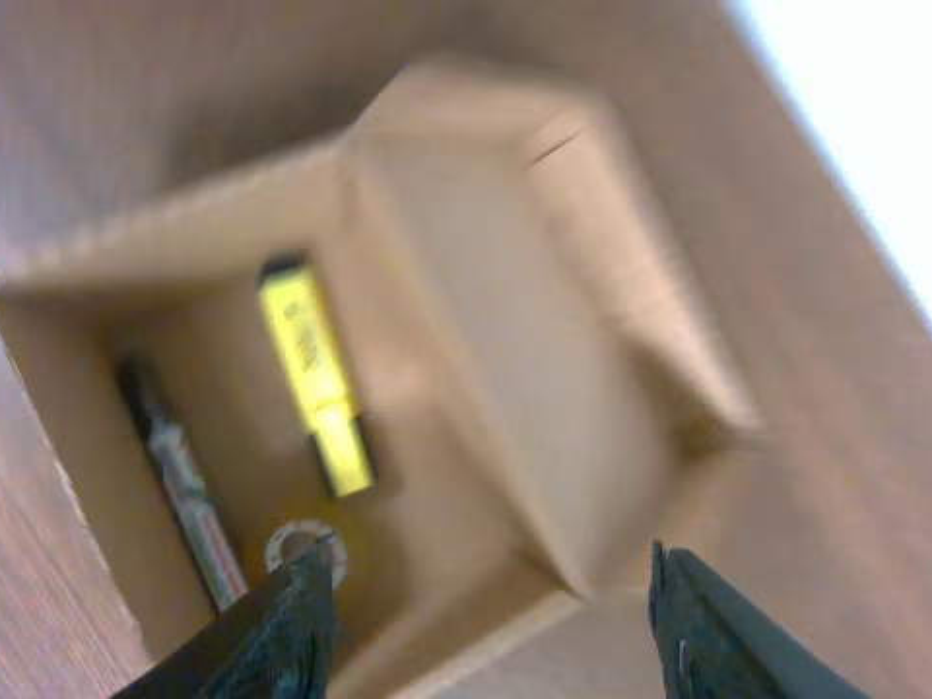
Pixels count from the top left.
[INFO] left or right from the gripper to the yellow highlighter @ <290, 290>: left
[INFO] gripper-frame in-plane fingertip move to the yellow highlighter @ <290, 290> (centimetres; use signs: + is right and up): (-10, -3)
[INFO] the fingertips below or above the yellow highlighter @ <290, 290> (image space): below
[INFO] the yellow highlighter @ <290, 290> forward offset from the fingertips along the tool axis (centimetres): 21
